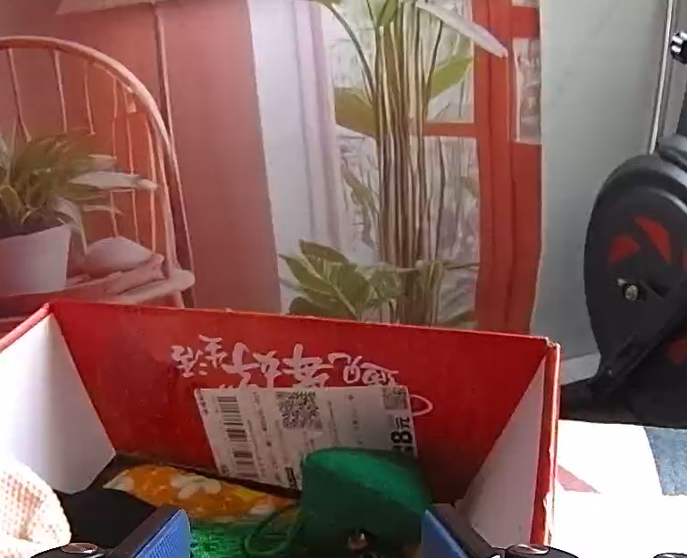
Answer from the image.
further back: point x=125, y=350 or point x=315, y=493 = Point x=125, y=350.
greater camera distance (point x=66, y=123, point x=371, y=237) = Point x=371, y=237.
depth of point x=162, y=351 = 39 centimetres.
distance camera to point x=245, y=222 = 86 centimetres.
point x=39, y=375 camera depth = 38 centimetres.
